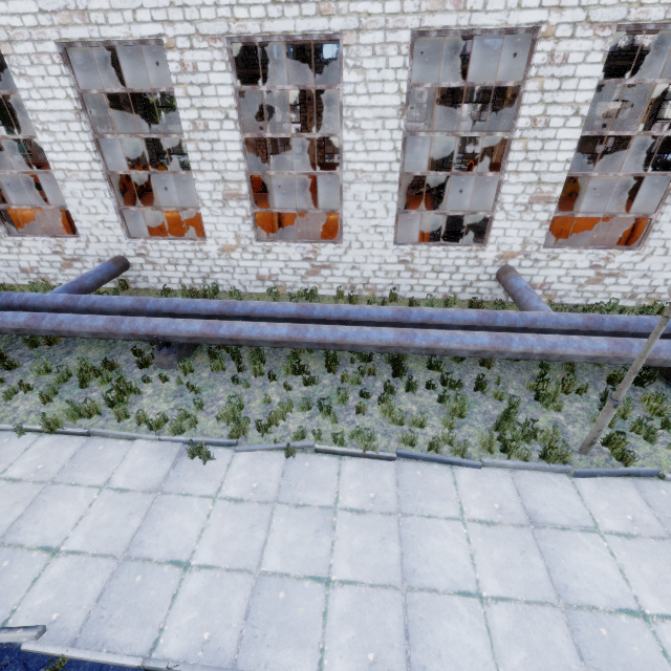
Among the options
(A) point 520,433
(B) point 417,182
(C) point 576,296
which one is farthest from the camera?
(B) point 417,182

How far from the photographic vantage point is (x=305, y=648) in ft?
13.1

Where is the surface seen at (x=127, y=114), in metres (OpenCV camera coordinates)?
(-15.39, -16.32, 24.81)

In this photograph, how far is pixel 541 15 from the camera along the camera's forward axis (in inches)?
295

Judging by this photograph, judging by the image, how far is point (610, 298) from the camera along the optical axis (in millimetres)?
10633

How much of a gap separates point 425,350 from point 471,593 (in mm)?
4238

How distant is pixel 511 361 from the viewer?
856cm

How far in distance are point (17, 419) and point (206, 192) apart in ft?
24.5

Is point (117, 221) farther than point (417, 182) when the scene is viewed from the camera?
No

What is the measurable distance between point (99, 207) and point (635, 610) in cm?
1529

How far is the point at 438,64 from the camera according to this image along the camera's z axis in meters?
22.2

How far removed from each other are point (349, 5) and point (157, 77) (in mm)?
22489

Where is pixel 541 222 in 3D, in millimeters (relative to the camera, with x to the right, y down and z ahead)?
(6040, -3304, 9836)

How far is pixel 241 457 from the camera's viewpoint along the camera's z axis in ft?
20.4

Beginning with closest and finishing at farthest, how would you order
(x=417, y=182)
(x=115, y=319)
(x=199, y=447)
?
(x=199, y=447), (x=115, y=319), (x=417, y=182)

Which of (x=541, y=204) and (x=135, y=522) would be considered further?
(x=541, y=204)

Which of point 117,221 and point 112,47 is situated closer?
point 112,47

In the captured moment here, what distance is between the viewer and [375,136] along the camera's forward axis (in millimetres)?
9055

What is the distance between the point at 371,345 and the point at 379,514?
3340 millimetres

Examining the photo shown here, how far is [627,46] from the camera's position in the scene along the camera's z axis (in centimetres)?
3778

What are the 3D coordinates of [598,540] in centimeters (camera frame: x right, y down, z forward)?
(389, 303, 496)

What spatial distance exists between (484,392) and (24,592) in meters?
8.36

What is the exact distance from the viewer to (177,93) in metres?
8.96
